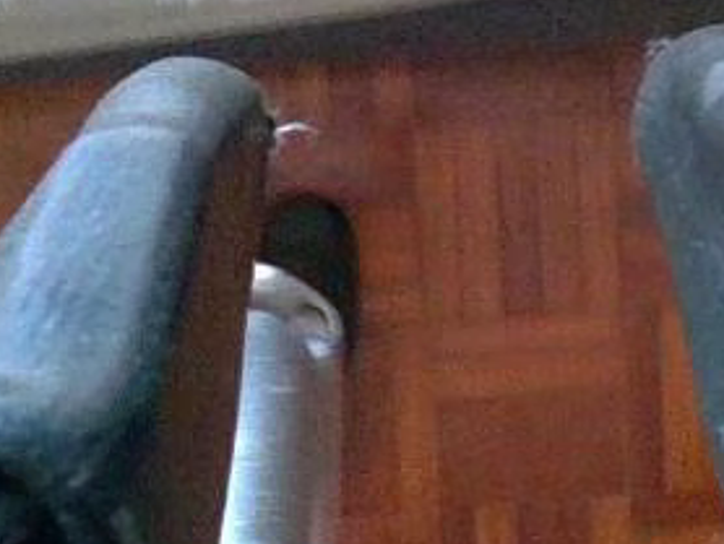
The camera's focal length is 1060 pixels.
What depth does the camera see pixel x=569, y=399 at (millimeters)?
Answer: Close to 691 mm.
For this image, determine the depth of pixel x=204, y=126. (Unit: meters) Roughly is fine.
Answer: It's 0.08 m away.
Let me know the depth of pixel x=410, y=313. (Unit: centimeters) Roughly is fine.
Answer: 68 cm or so.
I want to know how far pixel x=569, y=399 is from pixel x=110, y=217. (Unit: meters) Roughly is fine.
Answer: I get 0.65 m.
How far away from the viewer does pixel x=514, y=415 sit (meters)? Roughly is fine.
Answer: 0.69 m.
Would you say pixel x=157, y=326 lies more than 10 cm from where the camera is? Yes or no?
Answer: no
